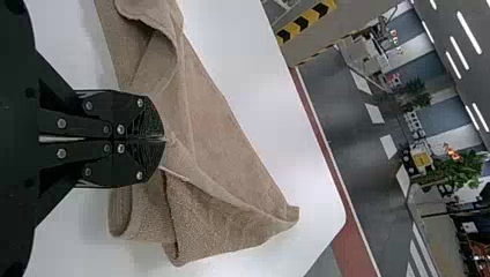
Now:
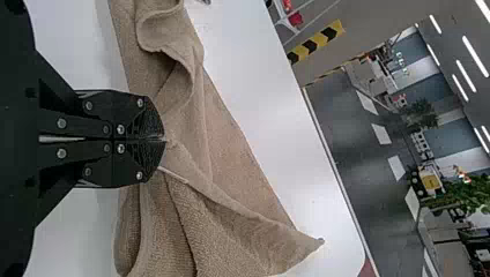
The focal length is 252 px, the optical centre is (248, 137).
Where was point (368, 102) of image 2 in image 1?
[361, 81]
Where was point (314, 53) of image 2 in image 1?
[306, 30]
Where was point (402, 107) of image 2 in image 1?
[396, 87]
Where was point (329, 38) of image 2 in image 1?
[321, 14]
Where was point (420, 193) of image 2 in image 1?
[410, 170]
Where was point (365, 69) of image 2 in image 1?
[359, 48]
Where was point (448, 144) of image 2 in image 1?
[440, 123]
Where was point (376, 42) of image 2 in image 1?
[369, 17]
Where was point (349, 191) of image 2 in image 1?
[341, 169]
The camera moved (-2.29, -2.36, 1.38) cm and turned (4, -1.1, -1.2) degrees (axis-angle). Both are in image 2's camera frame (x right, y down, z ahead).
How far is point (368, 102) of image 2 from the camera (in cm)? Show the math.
In image 1: (361, 81)
Lens distortion: small
Corrected for the turn = (361, 81) rotated by (-4, 1.1, 1.2) degrees = (366, 101)
Shift in x = 366 - 368 = -2 px, too small to triangulate
Estimated depth ~ 716.1 cm
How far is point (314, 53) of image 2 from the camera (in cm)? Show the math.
In image 1: (306, 30)
Lens distortion: small
Corrected for the turn = (306, 30) rotated by (-4, 1.1, 1.2) degrees = (312, 51)
Shift in x = 312 - 314 = -2 px, too small to triangulate
Estimated depth ~ 236.5 cm
